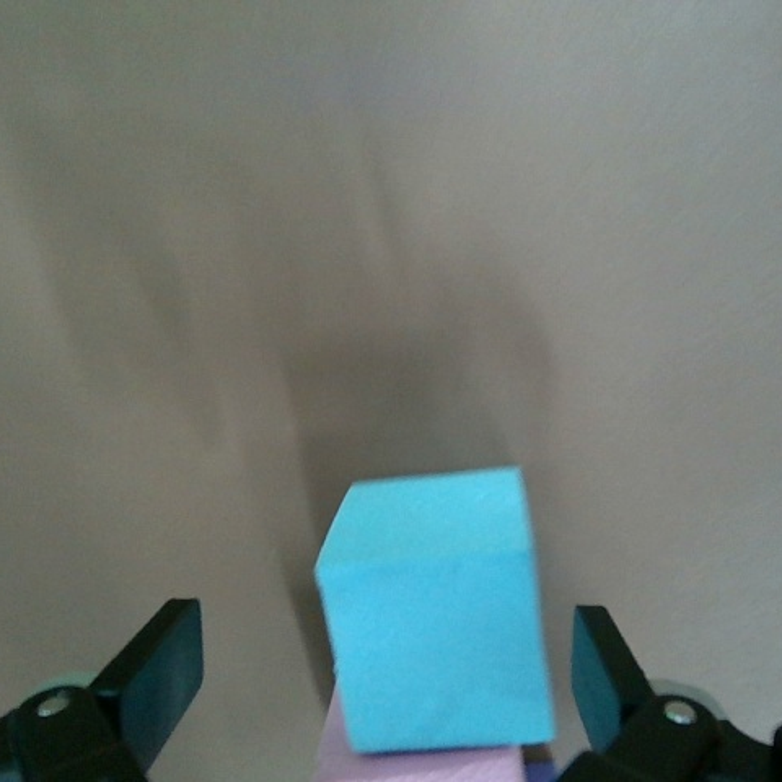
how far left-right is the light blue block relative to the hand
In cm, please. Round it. Right 1 centimeter.
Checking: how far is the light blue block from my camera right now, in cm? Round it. About 16 centimeters.
